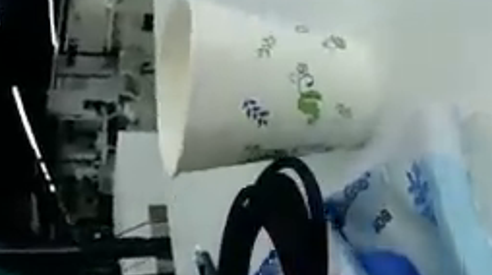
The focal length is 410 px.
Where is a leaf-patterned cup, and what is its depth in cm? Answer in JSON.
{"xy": [268, 97], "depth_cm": 14.6}
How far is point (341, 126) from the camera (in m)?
0.168
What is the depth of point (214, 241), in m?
0.401
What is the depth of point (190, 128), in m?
0.133
